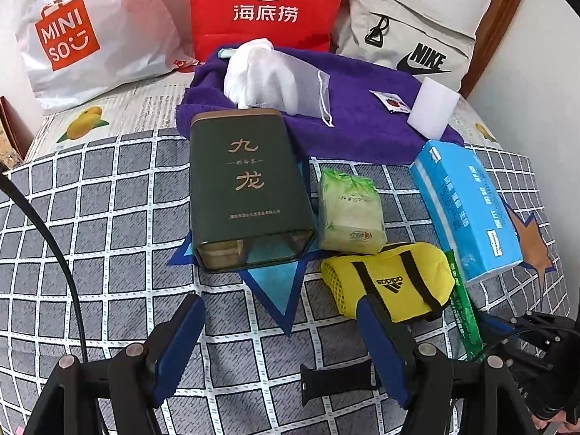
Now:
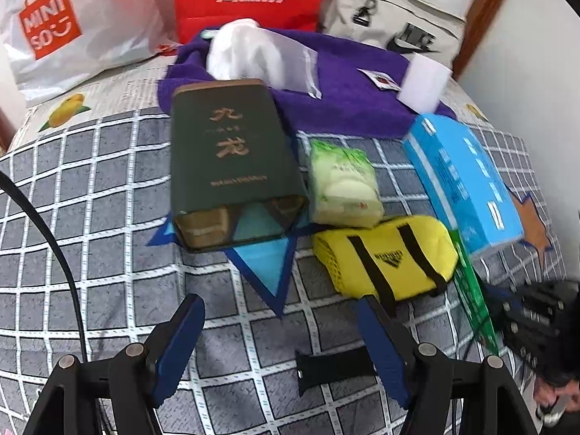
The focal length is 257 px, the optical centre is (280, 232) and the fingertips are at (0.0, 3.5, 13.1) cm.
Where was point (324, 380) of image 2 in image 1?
[325, 392]
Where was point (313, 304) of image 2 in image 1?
[318, 323]
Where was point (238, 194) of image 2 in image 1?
[254, 227]
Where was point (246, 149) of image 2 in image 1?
[261, 183]
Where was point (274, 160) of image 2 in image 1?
[287, 194]
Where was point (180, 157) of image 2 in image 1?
[200, 186]
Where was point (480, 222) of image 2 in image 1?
[479, 249]
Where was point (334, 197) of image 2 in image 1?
[341, 226]
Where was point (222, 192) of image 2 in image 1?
[240, 225]
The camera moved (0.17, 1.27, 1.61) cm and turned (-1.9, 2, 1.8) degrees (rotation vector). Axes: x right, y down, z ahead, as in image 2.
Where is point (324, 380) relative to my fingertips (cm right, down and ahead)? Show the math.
Match in image 1: (325, 392)
Lens distortion: too large to triangulate
Depth by eye ≈ 15.2 cm
Right of the camera ≈ 3.0 cm
Down from the camera ≈ 10.1 cm
Offset = (right, down, depth) − fingertips = (3.0, 10.1, 15.2) − (0.0, 3.5, 13.1) = (3.0, 6.6, 2.1) cm
Between the fingers? no
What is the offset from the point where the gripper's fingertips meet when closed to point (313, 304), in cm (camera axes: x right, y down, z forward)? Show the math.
Match in image 1: (318, 323)
Lens distortion: small
Without the rotation = (318, 323) rotated by (1.9, -2, -1.8) degrees = (311, 312)
Shift in y = 312 − 304 = 8 px, too small to triangulate
Depth by eye ≈ 17.3 cm
Right of the camera ≈ 2.3 cm
Down from the camera ≈ 5.0 cm
Offset = (right, down, depth) − fingertips = (2.3, 5.0, 17.3) − (0.0, 3.5, 13.1) = (2.3, 1.5, 4.2) cm
Between the fingers? no
